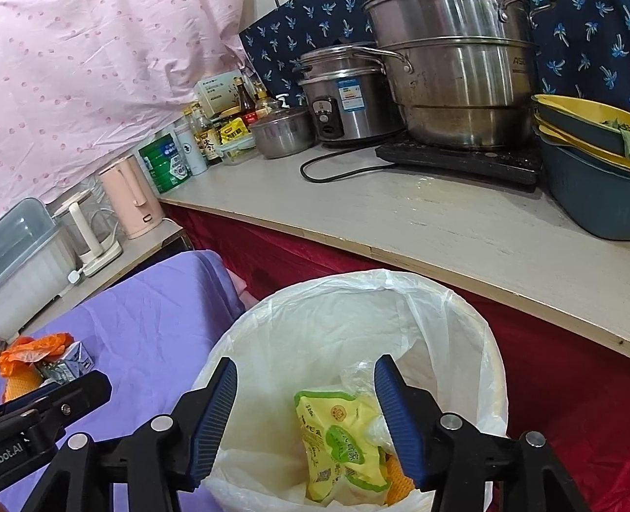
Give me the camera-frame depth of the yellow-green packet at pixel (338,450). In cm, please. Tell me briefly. 26.0 cm from the camera.
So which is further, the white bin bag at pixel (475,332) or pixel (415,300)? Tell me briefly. Pixel (415,300) is farther.
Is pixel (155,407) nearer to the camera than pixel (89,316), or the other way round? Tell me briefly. I'd say pixel (155,407).
